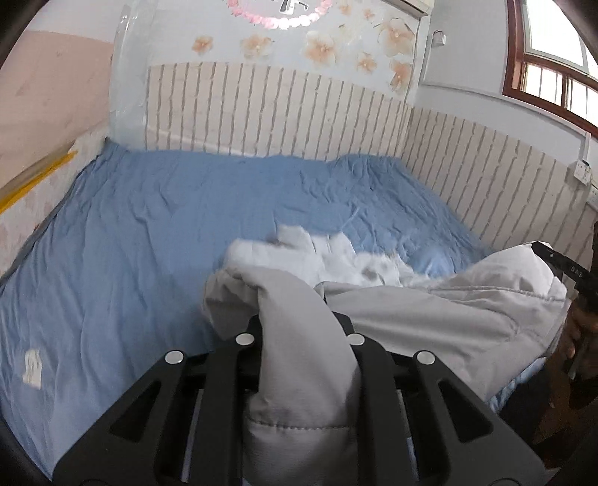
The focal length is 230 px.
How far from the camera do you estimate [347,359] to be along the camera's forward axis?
0.07 meters

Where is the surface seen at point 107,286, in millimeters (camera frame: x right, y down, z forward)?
(-408, 102, 356)

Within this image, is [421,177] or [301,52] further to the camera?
[421,177]

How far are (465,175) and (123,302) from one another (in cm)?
155.8

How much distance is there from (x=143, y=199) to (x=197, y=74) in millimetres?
831

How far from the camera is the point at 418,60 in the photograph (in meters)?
1.13

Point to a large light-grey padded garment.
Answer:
(429, 313)

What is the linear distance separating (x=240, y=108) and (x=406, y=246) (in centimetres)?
114.1

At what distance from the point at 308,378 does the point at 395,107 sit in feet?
5.82

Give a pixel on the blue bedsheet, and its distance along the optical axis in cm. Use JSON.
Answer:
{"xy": [150, 231], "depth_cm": 55.6}

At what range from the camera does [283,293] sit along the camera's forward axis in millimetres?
93

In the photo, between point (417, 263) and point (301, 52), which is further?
point (301, 52)

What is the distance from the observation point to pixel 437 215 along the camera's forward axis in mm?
1043

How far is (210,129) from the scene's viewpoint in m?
1.18

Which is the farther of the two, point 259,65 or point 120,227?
point 259,65

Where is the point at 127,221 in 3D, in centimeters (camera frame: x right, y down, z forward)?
(-53.2, -5.5, 56.9)

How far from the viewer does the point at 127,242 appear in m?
0.49

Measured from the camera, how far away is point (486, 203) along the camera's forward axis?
906 millimetres

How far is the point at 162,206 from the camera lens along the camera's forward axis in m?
0.68
